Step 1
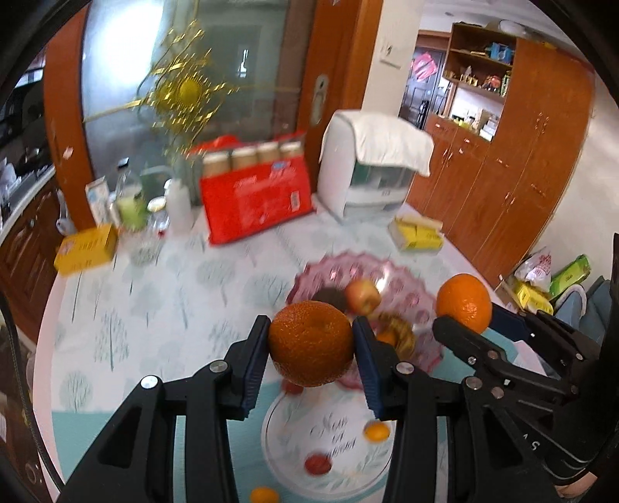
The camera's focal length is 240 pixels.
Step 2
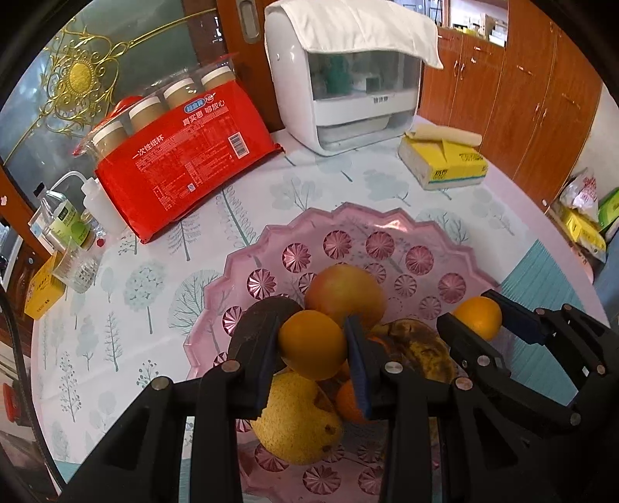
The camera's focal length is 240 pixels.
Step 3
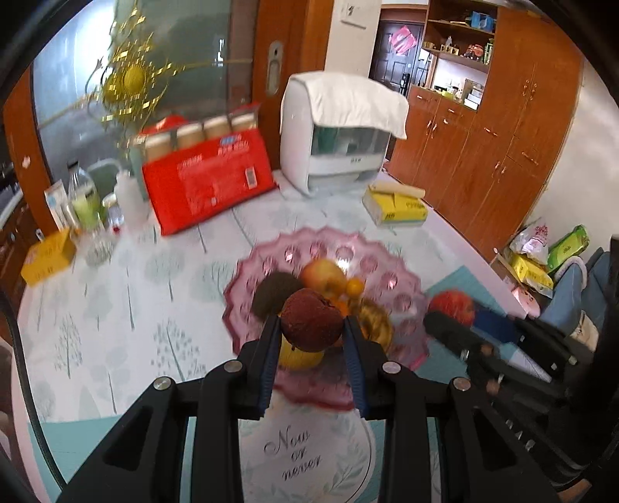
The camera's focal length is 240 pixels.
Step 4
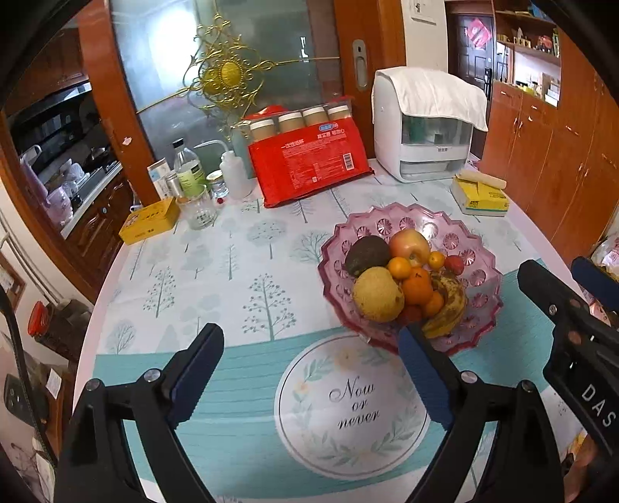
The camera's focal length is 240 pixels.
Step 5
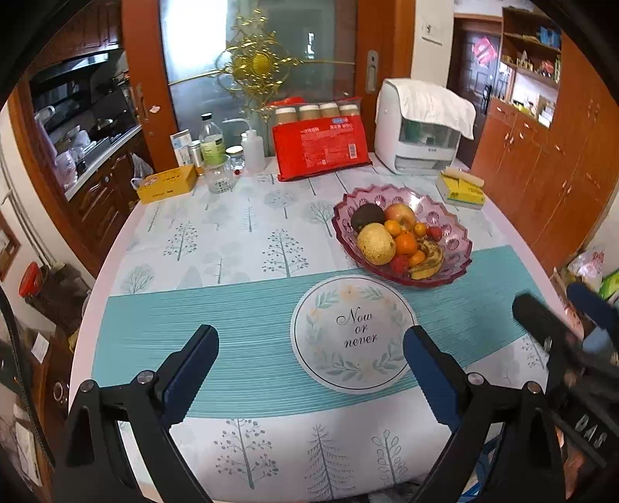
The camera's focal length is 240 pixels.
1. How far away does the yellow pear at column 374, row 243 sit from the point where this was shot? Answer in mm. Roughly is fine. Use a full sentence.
The yellow pear at column 374, row 243 appears at a camera distance of 365 millimeters.
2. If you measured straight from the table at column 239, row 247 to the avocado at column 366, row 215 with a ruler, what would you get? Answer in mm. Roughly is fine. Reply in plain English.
Straight-line distance, the table at column 239, row 247 to the avocado at column 366, row 215: 255 millimeters.
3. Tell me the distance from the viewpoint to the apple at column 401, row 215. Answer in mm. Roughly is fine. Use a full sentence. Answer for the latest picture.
The camera is separated from the apple at column 401, row 215 by 431 millimeters.
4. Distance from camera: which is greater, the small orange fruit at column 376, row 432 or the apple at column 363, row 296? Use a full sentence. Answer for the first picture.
Out of the small orange fruit at column 376, row 432 and the apple at column 363, row 296, the one further from the camera is the apple.
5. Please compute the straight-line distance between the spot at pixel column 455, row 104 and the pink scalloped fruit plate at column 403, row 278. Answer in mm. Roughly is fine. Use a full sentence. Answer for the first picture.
The estimated distance from the pink scalloped fruit plate at column 403, row 278 to the spot at pixel column 455, row 104 is 2370 millimeters.
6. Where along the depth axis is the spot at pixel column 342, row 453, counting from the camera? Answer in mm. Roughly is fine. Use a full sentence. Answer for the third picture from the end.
From the lens, the spot at pixel column 342, row 453 is about 220 millimeters away.
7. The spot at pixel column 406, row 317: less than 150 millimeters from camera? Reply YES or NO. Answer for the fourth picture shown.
NO.
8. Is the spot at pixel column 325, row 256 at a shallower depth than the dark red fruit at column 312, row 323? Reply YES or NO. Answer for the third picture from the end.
NO.
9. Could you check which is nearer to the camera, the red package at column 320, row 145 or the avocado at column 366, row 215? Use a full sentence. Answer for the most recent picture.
Between the red package at column 320, row 145 and the avocado at column 366, row 215, the lens is nearest to the avocado.
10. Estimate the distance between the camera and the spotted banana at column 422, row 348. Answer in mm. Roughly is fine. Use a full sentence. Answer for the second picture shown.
Along the camera's viewing axis, the spotted banana at column 422, row 348 is 175 millimeters out.
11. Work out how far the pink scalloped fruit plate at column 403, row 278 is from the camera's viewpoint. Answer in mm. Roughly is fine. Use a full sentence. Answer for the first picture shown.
The pink scalloped fruit plate at column 403, row 278 appears at a camera distance of 442 millimeters.
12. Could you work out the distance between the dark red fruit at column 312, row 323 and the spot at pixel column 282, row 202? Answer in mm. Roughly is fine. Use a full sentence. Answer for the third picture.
The vector from the dark red fruit at column 312, row 323 to the spot at pixel column 282, row 202 has a length of 469 millimeters.
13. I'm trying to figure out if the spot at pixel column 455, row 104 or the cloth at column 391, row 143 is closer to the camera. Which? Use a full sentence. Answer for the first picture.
In the depth comparison of the spot at pixel column 455, row 104 and the cloth at column 391, row 143, the closer one is the cloth at column 391, row 143.
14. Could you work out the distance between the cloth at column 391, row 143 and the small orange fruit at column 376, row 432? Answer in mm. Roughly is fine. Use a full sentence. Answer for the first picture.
Taking depth into account, the cloth at column 391, row 143 and the small orange fruit at column 376, row 432 are 584 millimeters apart.
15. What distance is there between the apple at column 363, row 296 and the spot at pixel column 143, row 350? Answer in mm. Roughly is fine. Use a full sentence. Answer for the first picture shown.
The distance from the apple at column 363, row 296 to the spot at pixel column 143, row 350 is 387 millimeters.
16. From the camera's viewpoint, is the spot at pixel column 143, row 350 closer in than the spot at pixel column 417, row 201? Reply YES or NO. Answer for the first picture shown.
YES.
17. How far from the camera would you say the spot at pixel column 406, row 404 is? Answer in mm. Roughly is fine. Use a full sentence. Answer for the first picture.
The spot at pixel column 406, row 404 lies at roughly 60 millimeters from the camera.
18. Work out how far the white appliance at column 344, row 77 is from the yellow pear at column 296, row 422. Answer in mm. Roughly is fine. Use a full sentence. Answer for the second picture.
The 3D distance between the white appliance at column 344, row 77 and the yellow pear at column 296, row 422 comes to 408 millimeters.
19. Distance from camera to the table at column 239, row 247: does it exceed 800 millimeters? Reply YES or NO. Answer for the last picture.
NO.
